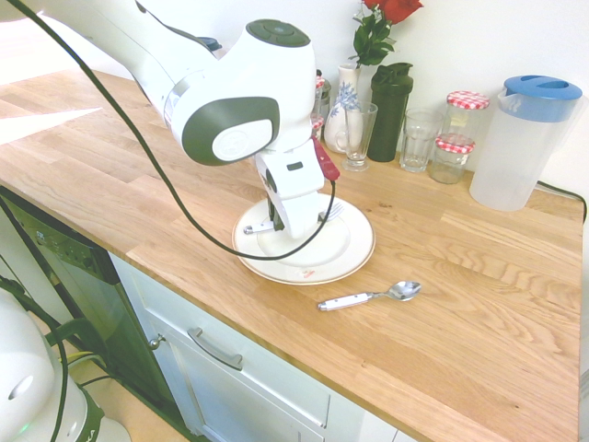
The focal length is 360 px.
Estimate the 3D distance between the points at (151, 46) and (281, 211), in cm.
25.3
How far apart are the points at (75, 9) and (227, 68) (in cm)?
13.6
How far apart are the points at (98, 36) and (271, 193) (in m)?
0.28
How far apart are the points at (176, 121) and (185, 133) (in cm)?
2.0
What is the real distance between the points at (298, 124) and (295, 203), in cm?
9.8
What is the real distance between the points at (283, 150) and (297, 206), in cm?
7.3
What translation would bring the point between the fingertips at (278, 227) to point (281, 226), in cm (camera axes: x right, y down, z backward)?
0.5, -0.2, 1.5
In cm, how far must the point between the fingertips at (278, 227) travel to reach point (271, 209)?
5.5
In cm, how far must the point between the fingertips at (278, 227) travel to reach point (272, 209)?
6.0
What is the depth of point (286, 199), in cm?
46.7
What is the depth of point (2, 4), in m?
0.21
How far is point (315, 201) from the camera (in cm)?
47.8
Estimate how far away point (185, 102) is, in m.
0.36
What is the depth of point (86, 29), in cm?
34.0
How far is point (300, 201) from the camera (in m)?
0.47
